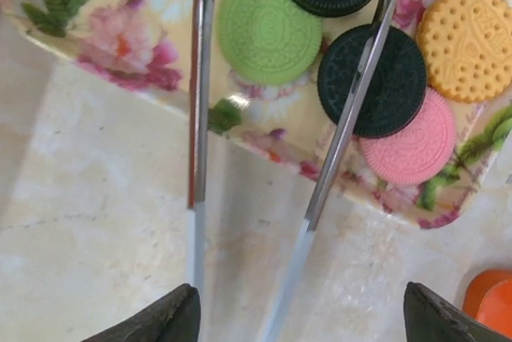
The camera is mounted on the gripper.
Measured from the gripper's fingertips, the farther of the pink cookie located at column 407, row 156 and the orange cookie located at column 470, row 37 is the orange cookie.
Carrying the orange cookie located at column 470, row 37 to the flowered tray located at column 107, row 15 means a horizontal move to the left in the frame.
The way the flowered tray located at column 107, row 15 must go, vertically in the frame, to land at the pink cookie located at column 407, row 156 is down.
